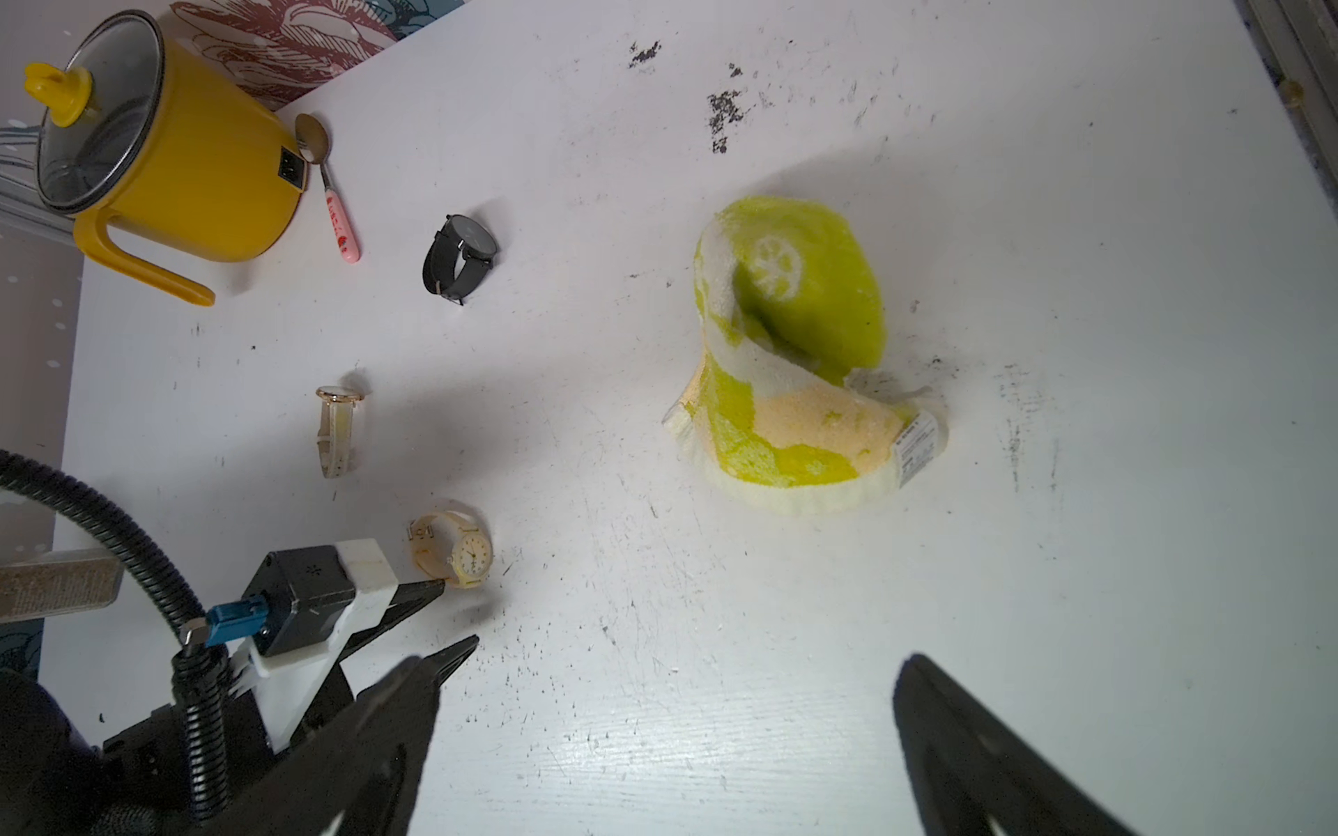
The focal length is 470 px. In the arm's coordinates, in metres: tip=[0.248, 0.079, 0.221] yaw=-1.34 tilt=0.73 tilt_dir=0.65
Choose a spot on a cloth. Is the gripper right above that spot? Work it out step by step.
Cloth: at (805, 448)
Where the gripper would land: (784, 568)
Error right in the image ≈ 0.020 m
Error up in the image ≈ 0.059 m
Image right, in the arm's axes = (cos(yaw), sin(yaw)) = (cos(-1.34), sin(-1.34)) = (0.229, -0.973)
Image up, in the arm's axes = (-sin(yaw), cos(yaw)) = (0.973, 0.229)
Move = error right × image right + error up × image up = 0.020 × (0.229, -0.973) + 0.059 × (0.973, 0.229) = (0.062, -0.006) m
Goal = tip + move = (0.248, 0.079) + (0.062, -0.006) = (0.310, 0.073) m
Distance to move = √(0.062² + (-0.006)²) = 0.062 m
Lined up (within 0.02 m)? 0.062 ≥ 0.02, so no
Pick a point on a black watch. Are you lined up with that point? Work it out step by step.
Black watch: at (467, 242)
Where the gripper would land: (784, 568)
Error right in the image ≈ -0.227 m
Error up in the image ≈ 0.221 m
Image right, in the arm's axes = (cos(yaw), sin(yaw)) = (cos(-1.34), sin(-1.34)) = (0.229, -0.973)
Image up, in the arm's axes = (-sin(yaw), cos(yaw)) = (0.973, 0.229)
Move = error right × image right + error up × image up = -0.227 × (0.229, -0.973) + 0.221 × (0.973, 0.229) = (0.163, 0.271) m
Goal = tip + move = (0.248, 0.079) + (0.163, 0.271) = (0.411, 0.350) m
Distance to move = √(0.163² + 0.271²) = 0.316 m
Lined up (within 0.02 m)? 0.316 ≥ 0.02, so no
